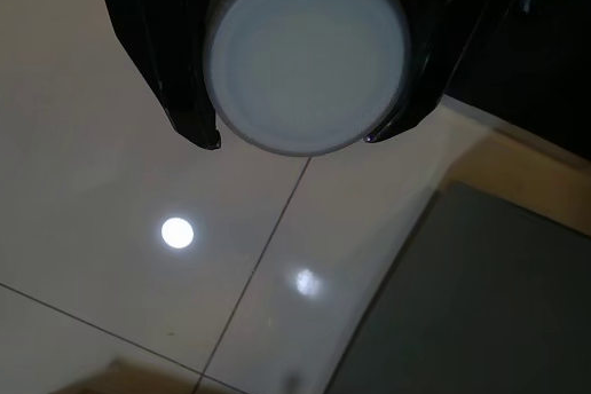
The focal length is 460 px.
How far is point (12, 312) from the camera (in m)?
0.813
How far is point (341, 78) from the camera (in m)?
0.077
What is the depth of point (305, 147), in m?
0.085
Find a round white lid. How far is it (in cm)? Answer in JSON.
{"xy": [306, 48], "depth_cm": 7.4}
